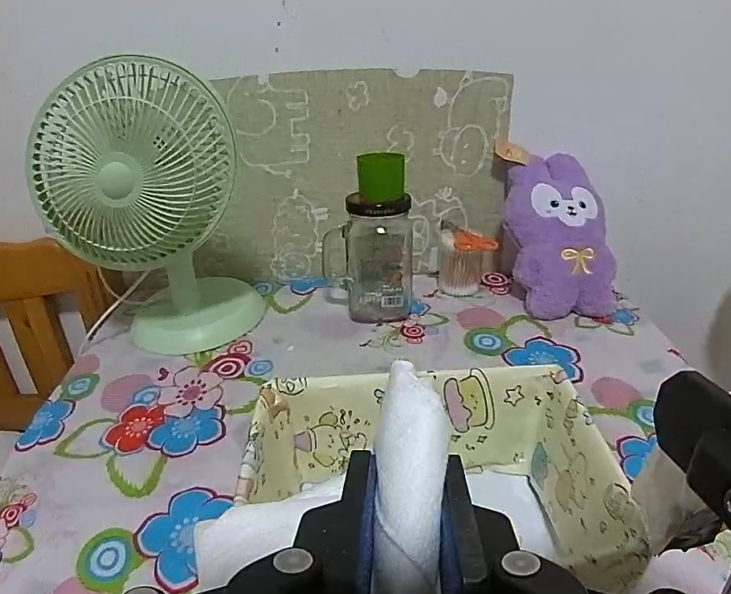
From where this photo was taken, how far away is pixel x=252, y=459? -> 243 millimeters.
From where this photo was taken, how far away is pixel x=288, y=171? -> 636 millimeters.
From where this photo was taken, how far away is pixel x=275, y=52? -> 567 millimeters.
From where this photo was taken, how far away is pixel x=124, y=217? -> 415 millimeters.
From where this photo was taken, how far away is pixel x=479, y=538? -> 76 millimeters.
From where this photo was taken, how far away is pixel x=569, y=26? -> 553 millimeters.
